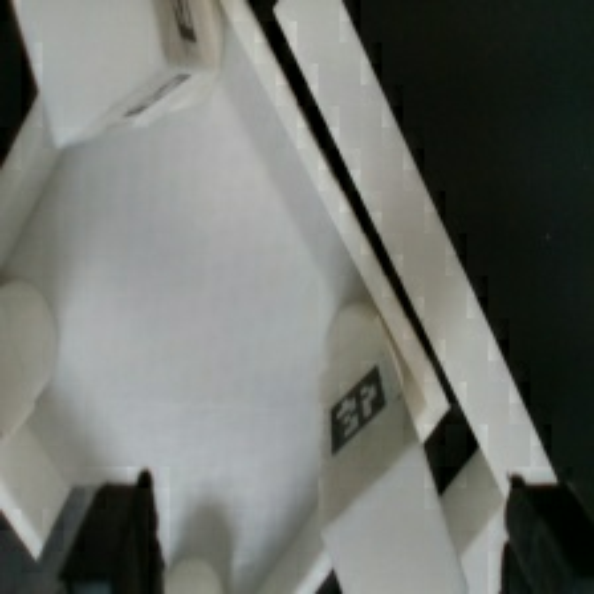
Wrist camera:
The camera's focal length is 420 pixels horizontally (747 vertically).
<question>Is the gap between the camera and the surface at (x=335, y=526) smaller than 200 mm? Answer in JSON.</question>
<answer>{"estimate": true}</answer>
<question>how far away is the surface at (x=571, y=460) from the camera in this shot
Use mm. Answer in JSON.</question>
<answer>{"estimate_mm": 214}</answer>
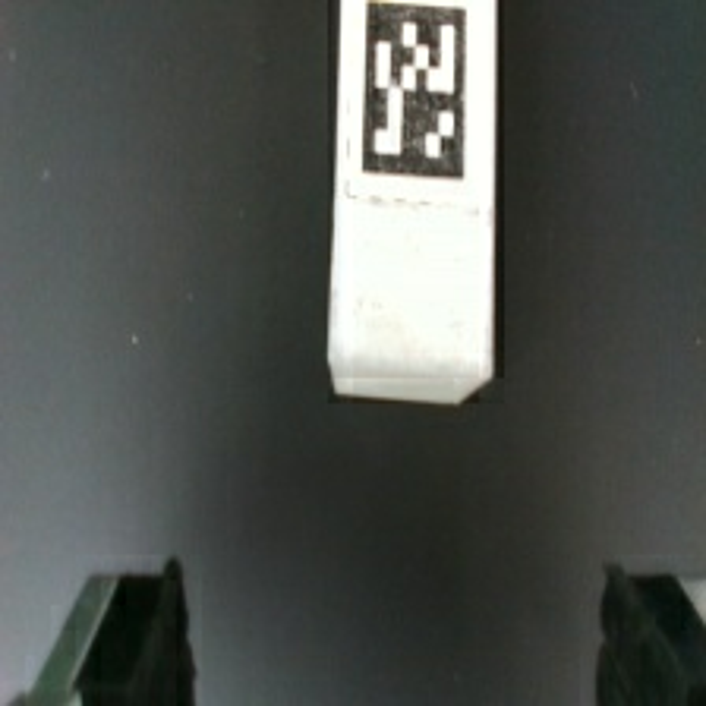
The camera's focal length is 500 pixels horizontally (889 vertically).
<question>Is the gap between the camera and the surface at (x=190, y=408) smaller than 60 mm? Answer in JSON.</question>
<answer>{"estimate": false}</answer>
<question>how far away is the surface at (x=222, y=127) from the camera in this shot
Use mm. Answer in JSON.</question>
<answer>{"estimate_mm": 128}</answer>
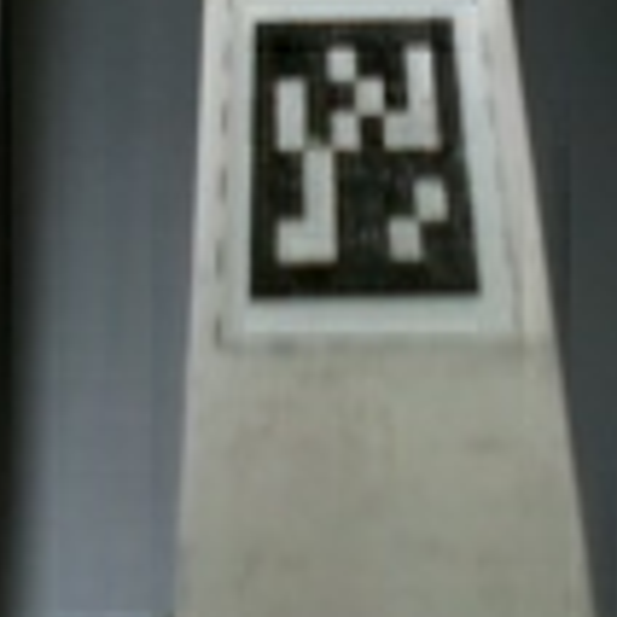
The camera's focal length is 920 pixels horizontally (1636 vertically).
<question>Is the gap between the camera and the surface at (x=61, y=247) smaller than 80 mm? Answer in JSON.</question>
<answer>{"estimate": false}</answer>
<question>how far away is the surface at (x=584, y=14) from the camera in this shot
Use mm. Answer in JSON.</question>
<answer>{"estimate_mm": 188}</answer>
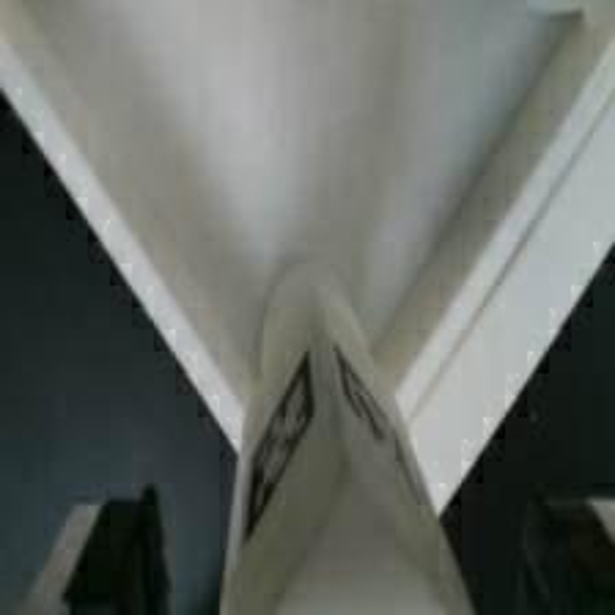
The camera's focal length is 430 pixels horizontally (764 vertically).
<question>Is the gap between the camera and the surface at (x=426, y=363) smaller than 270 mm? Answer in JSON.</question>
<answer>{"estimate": true}</answer>
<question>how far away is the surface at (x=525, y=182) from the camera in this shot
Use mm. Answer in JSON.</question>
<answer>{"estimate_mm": 129}</answer>
